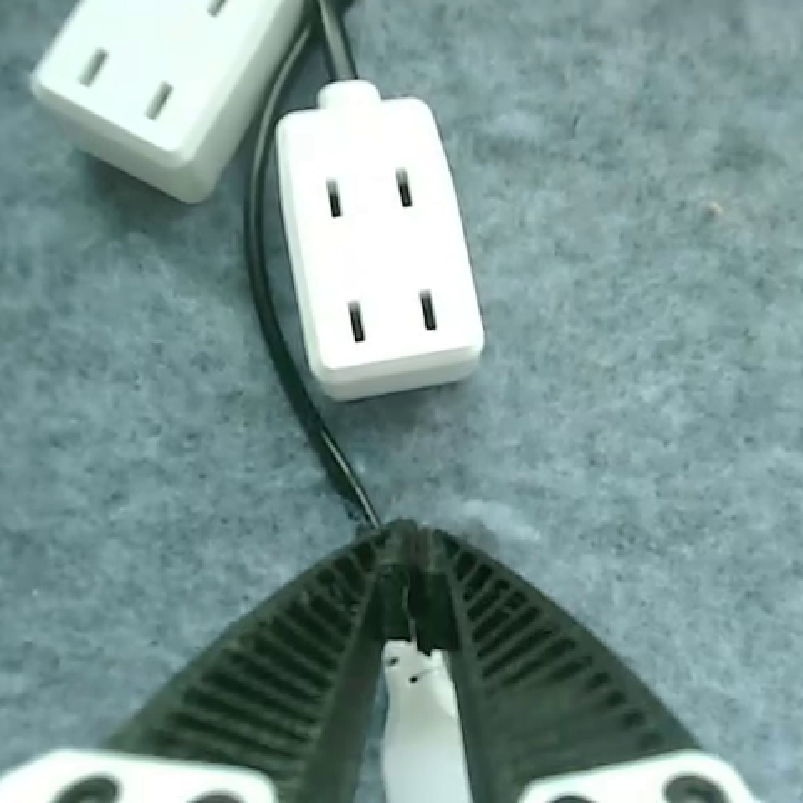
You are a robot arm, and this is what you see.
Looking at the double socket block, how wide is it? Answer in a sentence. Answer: The span of the double socket block from edge to edge is 0.030 m.
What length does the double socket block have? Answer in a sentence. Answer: Measured along its longest side, the double socket block is about 0.058 m.
